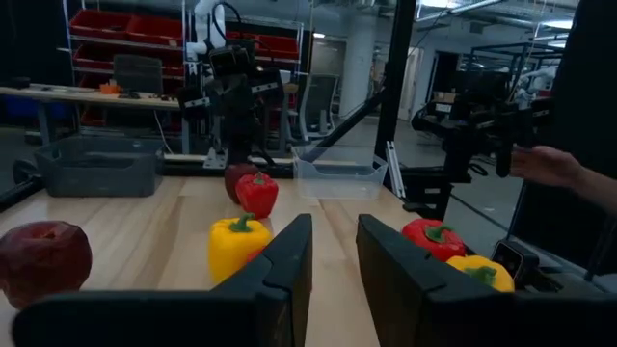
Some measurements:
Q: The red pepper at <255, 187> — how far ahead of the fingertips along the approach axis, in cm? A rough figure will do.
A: 38 centimetres
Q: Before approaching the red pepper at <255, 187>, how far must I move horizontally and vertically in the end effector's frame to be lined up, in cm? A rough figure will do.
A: 10 centimetres to the left, 14 centimetres down
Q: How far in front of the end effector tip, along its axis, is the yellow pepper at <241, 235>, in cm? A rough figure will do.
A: 20 centimetres
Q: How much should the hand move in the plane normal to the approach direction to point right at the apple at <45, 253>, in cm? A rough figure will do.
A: 25 centimetres to the left, 11 centimetres down
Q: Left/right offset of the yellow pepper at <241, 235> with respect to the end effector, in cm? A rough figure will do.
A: 9 centimetres to the left
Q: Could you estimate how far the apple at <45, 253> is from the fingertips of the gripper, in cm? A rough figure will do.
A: 31 centimetres
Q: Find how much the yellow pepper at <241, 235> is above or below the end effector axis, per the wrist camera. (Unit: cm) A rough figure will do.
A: 12 centimetres down
